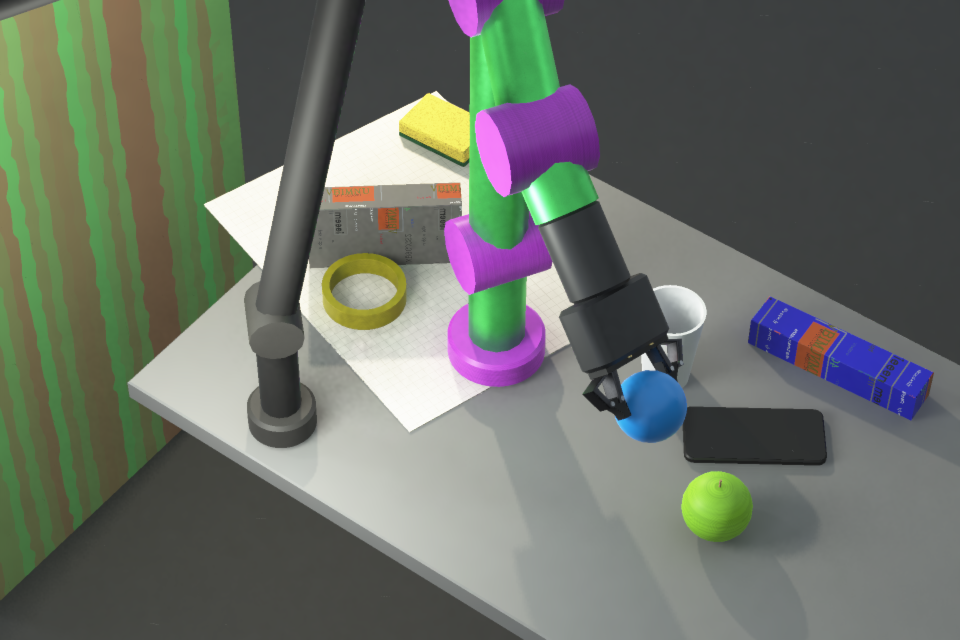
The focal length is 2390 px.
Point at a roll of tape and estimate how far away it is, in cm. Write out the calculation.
Location: (367, 315)
Endpoints: (322, 291), (406, 291)
Size in the image = 406 − 322 = 84 px
Physical size ≈ 9.2 cm
Depth = focal length × physical size ÷ size in the image = 2390 × 9.2 ÷ 84 = 261.8 cm
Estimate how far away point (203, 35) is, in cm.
302.8
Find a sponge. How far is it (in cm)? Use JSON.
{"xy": [438, 128], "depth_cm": 279.8}
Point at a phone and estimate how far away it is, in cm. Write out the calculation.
Location: (754, 436)
Endpoints: (683, 434), (824, 437)
Size in the image = √((824 − 683)² + (437 − 434)²) = 141 px
Physical size ≈ 14.8 cm
Depth = focal length × physical size ÷ size in the image = 2390 × 14.8 ÷ 141 = 250.9 cm
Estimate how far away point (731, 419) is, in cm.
253.3
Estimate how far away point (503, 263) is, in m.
2.440
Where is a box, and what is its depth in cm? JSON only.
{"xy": [385, 222], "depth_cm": 263.2}
